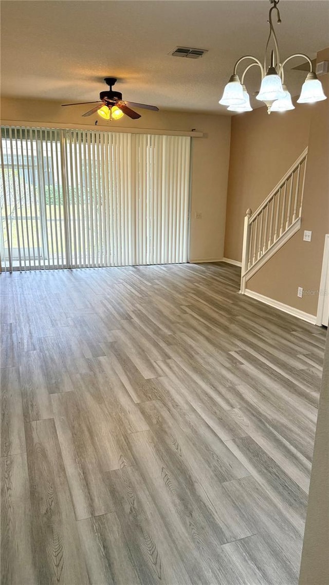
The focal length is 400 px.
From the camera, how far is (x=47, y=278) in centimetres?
680

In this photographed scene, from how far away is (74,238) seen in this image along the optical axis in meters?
7.55

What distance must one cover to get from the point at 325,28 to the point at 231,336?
309 centimetres

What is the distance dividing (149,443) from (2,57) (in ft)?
15.0

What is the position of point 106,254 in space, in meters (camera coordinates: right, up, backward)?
(-1.15, 0.75, -7.83)

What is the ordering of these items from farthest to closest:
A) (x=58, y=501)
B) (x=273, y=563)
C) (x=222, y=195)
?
1. (x=222, y=195)
2. (x=58, y=501)
3. (x=273, y=563)

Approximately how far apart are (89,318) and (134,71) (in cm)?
318

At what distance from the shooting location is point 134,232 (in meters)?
7.92

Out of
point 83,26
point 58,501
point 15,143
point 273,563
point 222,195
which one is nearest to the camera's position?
point 273,563

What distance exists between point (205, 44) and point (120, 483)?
13.6ft

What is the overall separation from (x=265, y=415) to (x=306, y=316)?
245 cm

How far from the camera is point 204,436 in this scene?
2561 millimetres

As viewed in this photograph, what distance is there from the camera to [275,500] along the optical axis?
202 centimetres

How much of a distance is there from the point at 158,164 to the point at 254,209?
209 centimetres

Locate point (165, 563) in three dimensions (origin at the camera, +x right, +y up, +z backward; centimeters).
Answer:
(1, -114, -167)

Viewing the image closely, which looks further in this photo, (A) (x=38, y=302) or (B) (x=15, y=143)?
(B) (x=15, y=143)

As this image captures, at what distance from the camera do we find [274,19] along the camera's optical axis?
3.48 meters

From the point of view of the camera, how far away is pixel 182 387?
320 centimetres

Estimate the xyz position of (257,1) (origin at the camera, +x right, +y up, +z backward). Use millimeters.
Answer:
(735, 2302, -3133)

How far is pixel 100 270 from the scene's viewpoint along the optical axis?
7.55 metres

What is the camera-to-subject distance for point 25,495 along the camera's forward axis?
2.02 metres

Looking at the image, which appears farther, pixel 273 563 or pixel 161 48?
pixel 161 48
